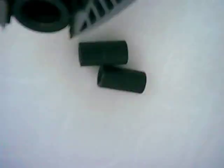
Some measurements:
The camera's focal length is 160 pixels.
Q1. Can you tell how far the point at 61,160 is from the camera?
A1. around 22.7 centimeters

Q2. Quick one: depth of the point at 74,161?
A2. around 22.6 centimeters

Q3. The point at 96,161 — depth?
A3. around 22.5 centimeters

